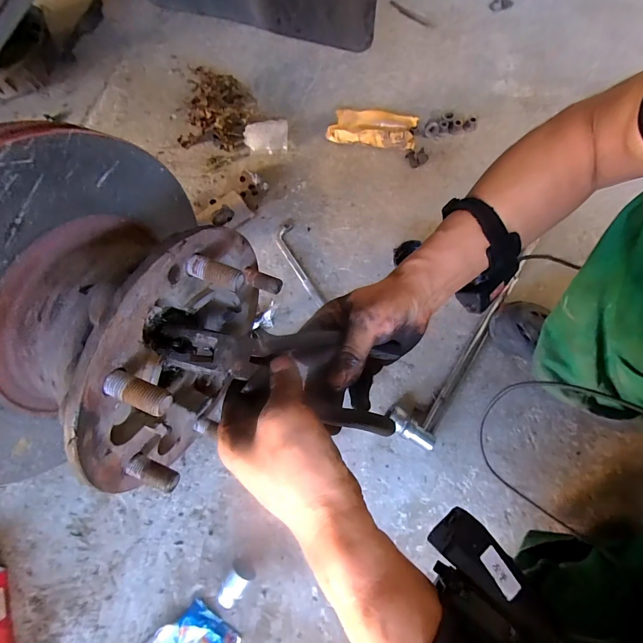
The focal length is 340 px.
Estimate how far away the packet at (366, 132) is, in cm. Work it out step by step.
Edge pixels: (326, 129), (415, 140)
Actual size ≈ 19.2 cm
Size in the image = √((415 - 326)² + (140 - 129)²) = 90 px
Depth = focal length × actual size / size in the image = 340 × 19.2 / 90 = 72.5 cm
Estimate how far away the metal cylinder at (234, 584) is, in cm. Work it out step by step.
Edge pixels: (249, 562), (220, 605)
Actual size ≈ 7.3 cm
Size in the image = √((249 - 220)² + (605 - 562)²) = 52 px
Depth = focal length × actual size / size in the image = 340 × 7.3 / 52 = 47.7 cm
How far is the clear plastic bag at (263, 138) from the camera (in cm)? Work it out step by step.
Edge pixels: (243, 135), (288, 135)
Actual size ≈ 9.8 cm
Size in the image = 288 - 243 = 45 px
Depth = focal length × actual size / size in the image = 340 × 9.8 / 45 = 74.0 cm
